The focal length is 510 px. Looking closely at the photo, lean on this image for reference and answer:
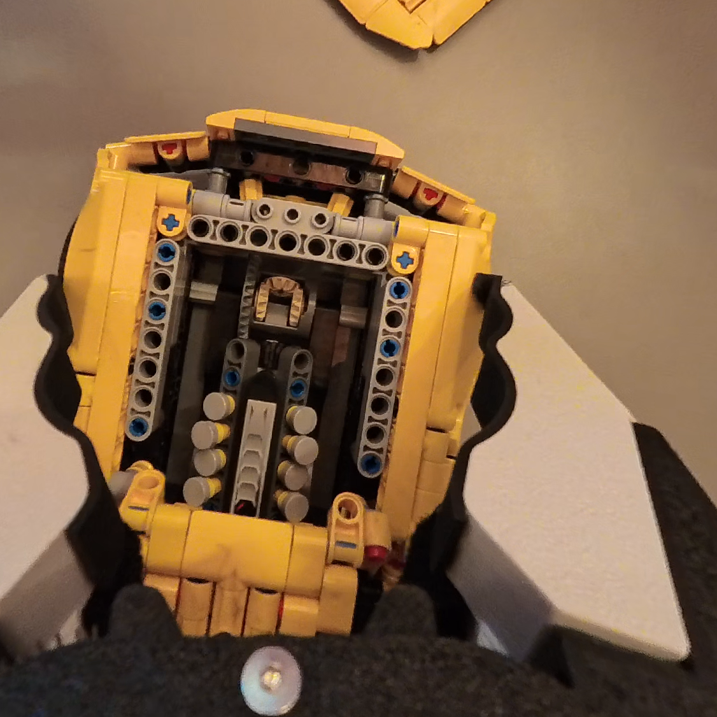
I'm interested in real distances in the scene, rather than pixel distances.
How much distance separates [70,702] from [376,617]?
3.2 centimetres

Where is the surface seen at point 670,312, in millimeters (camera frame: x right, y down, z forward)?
(111, -18, 209)

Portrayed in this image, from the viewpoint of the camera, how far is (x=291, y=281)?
14.7cm

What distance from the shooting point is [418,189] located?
0.502 ft

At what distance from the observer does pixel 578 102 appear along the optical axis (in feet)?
0.66

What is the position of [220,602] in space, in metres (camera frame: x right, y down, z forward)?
(-0.033, 0.055, 0.117)

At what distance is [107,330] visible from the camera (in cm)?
12.6

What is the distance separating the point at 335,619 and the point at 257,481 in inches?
1.48

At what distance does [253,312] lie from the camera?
14.5 cm

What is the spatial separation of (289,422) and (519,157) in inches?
5.22

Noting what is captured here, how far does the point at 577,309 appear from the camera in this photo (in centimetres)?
20.3

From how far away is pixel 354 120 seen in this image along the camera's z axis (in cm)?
18.7

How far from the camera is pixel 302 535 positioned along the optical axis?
12.0 centimetres

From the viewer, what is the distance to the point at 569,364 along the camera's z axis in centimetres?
10.5

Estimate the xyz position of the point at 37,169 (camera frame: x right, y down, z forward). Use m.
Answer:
(-0.118, -0.070, 0.168)
